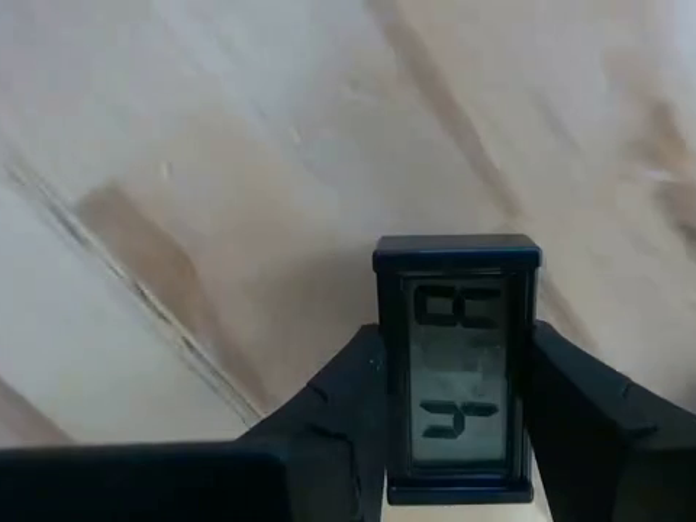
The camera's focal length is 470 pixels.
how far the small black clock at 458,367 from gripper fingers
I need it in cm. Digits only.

1.0

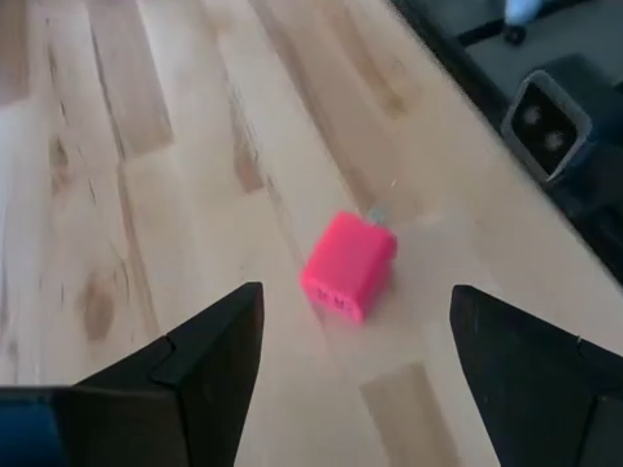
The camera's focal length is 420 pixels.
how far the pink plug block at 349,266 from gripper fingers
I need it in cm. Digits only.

7.8

